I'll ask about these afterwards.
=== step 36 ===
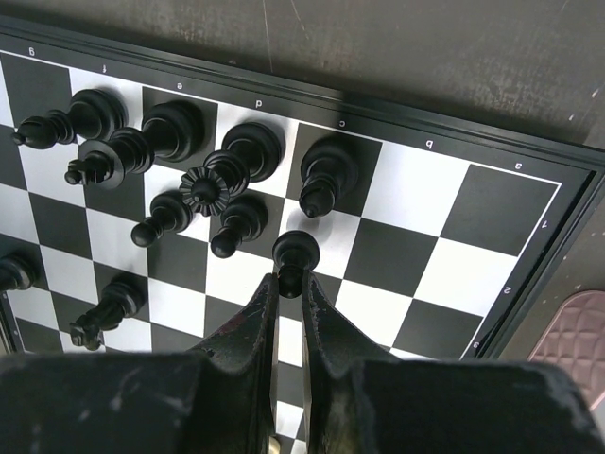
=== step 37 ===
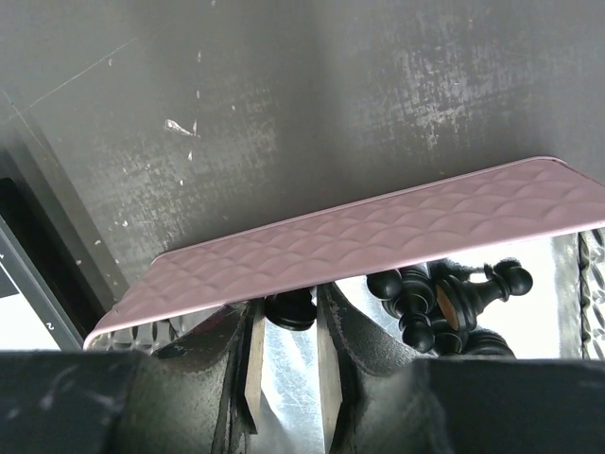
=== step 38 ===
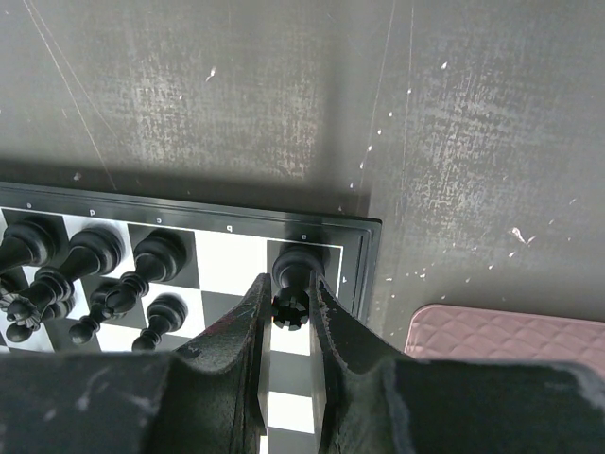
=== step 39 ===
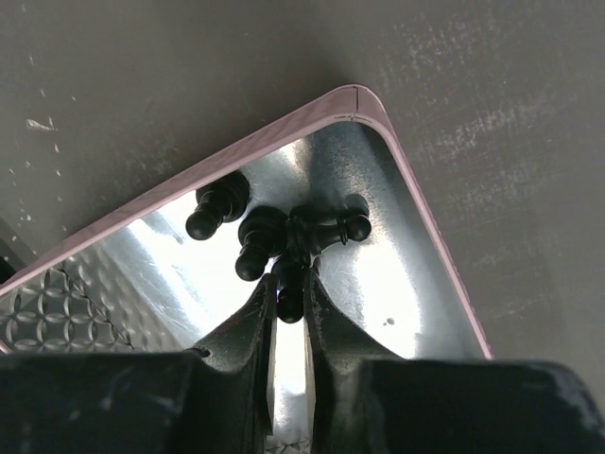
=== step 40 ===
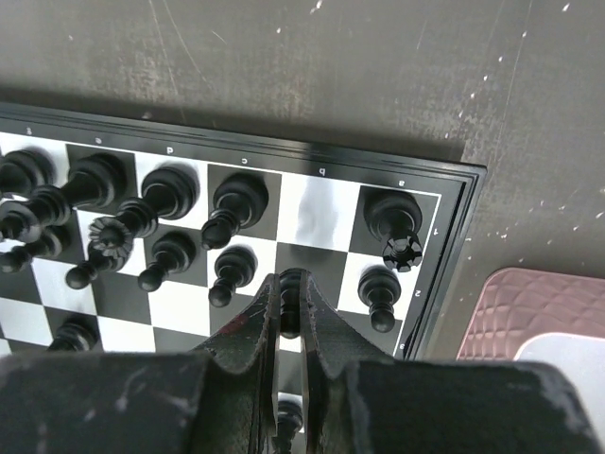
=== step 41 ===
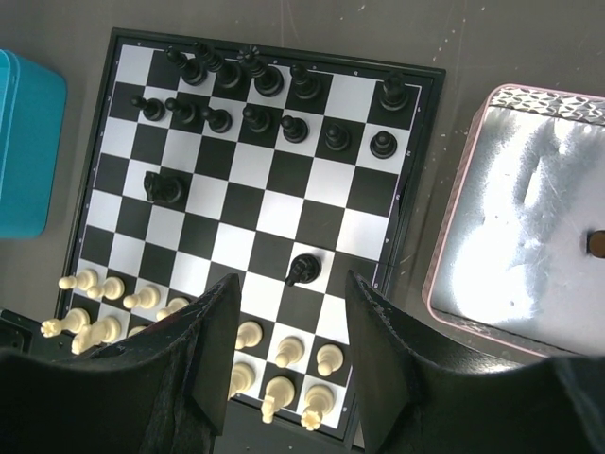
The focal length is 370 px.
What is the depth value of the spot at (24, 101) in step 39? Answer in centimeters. 15.1 cm.
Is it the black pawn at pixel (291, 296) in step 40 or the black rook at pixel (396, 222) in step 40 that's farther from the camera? The black rook.
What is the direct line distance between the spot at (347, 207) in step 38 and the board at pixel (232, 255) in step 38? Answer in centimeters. 6.1 cm.
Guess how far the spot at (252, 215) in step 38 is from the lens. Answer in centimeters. 16.9 cm.
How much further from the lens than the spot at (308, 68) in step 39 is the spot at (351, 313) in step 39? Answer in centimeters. 4.4 cm.
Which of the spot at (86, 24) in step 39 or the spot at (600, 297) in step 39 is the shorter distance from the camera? The spot at (86, 24) in step 39.
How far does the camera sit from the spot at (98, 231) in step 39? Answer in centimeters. 12.1 cm.
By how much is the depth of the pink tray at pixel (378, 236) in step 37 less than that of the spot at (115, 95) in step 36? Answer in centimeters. 5.7 cm.
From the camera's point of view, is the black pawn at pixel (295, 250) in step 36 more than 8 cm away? Yes.
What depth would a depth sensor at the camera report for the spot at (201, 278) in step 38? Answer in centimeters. 19.1 cm.
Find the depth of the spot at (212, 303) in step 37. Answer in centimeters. 10.6 cm.
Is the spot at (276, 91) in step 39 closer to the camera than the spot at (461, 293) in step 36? Yes.
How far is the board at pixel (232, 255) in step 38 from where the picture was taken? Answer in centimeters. 18.2 cm.
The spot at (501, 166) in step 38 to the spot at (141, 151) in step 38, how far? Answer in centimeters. 17.1 cm.
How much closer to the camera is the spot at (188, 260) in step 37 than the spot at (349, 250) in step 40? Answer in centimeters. 4.0 cm.
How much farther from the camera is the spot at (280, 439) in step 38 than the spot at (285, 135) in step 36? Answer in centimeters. 8.9 cm.
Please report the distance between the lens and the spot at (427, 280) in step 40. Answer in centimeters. 18.4 cm.
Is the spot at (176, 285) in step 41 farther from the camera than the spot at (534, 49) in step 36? Yes.
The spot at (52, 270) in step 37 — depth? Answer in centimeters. 15.2 cm.
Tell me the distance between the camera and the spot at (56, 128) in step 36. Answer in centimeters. 14.0 cm.
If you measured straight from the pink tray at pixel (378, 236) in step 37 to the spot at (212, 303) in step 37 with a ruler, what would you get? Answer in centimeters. 5.1 cm.
